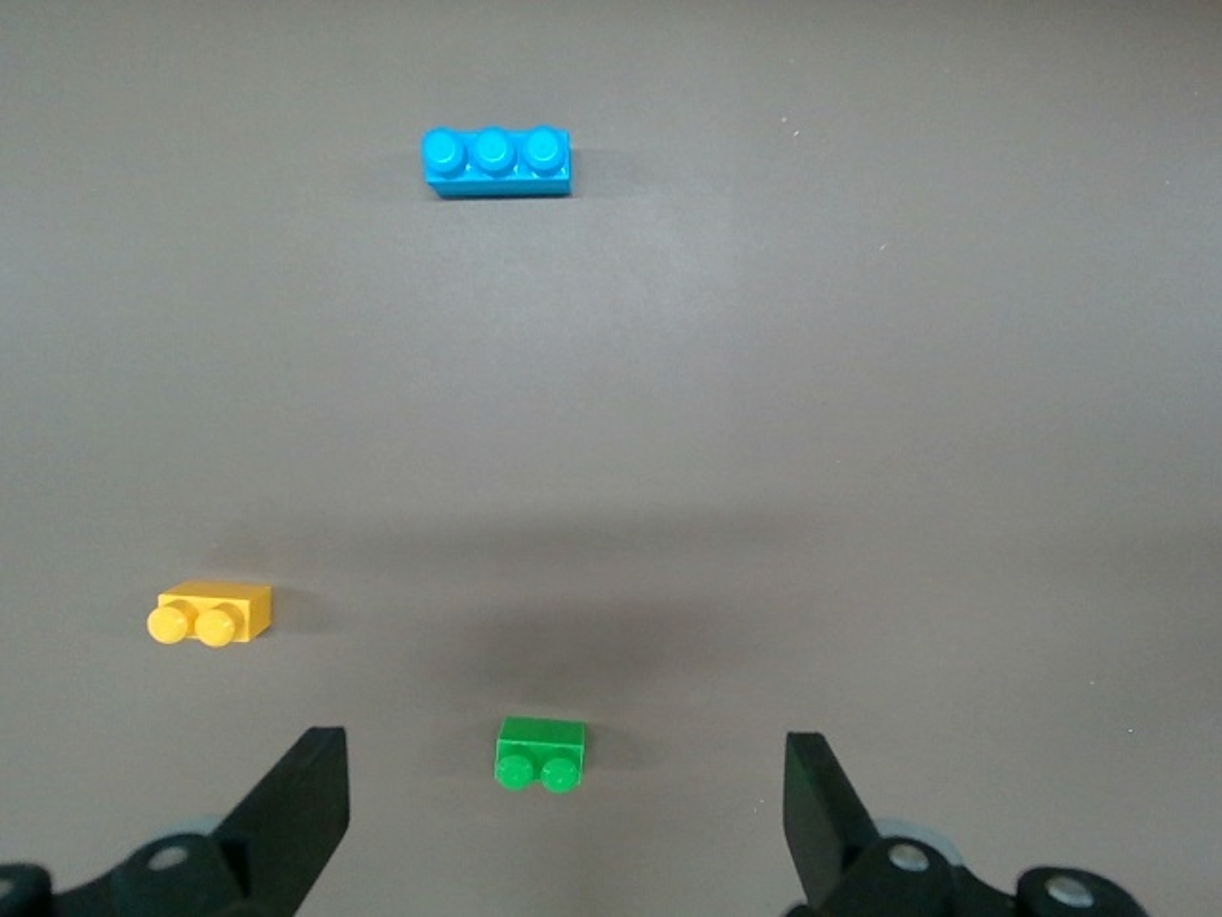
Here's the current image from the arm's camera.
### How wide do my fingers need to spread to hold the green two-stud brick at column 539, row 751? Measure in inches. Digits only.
2.5

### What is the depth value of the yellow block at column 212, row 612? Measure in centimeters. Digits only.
49.5

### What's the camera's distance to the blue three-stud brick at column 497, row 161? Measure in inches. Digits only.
18.2

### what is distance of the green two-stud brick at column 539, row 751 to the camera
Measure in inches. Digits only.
20.9

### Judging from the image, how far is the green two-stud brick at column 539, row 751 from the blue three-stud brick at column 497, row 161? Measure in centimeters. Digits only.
40.2

